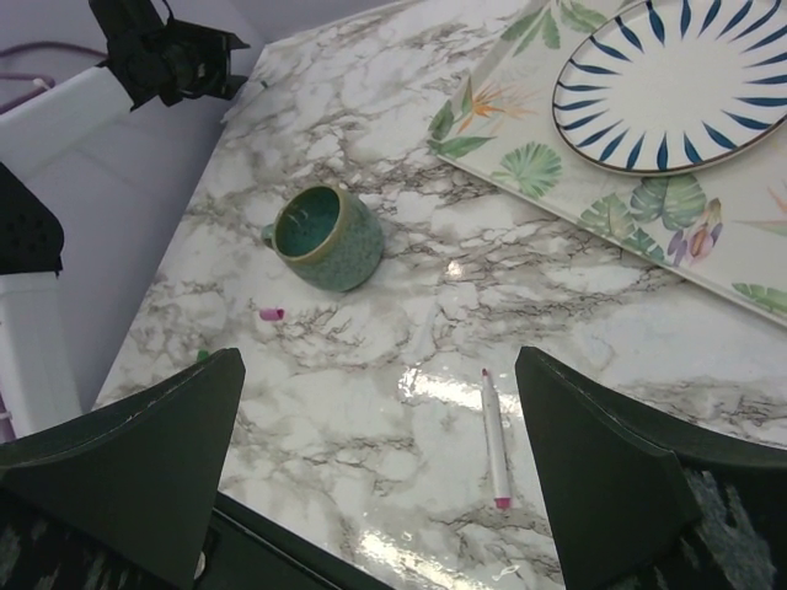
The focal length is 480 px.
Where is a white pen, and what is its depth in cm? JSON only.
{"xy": [493, 420], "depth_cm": 39.6}
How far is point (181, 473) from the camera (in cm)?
10.6
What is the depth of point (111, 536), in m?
0.081
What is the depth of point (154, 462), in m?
0.095
